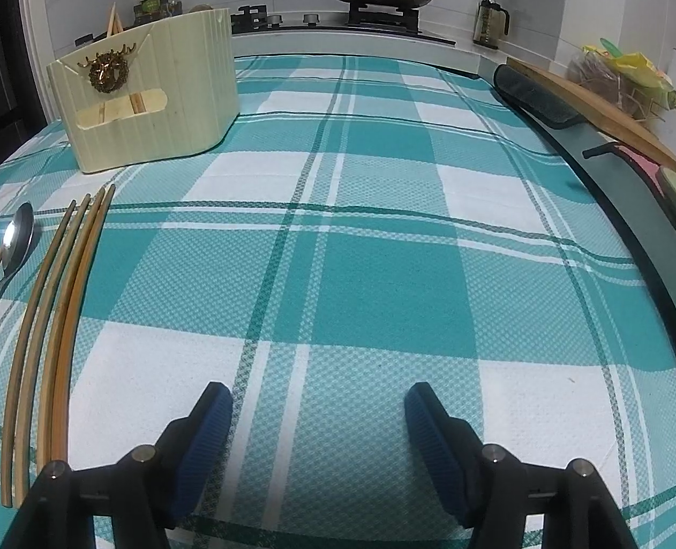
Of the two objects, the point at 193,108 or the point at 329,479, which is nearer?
the point at 329,479

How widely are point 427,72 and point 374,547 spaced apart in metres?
0.644

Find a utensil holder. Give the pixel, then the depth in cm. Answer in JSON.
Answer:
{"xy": [151, 90], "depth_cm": 19.8}

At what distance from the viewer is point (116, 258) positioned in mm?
163

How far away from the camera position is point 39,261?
0.160 meters

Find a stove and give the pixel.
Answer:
(323, 21)

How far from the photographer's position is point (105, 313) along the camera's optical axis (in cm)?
13.6

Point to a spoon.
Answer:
(9, 262)

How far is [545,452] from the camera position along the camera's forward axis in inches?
3.91

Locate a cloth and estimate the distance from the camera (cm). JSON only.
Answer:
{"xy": [376, 278], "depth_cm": 15.9}

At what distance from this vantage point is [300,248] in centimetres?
17.1

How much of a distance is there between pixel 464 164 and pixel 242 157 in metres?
0.180

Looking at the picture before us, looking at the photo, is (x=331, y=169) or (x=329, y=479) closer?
(x=329, y=479)

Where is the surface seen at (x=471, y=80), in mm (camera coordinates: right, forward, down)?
(260, 518, -378)

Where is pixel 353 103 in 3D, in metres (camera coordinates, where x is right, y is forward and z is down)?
(0.020, 0.341, -0.197)

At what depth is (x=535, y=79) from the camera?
0.336 meters

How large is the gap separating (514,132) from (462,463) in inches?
15.61

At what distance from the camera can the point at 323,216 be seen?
0.190m

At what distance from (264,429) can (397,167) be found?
7.85 inches

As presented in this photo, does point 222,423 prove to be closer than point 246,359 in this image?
Yes

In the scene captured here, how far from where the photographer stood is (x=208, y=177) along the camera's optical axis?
0.223 metres
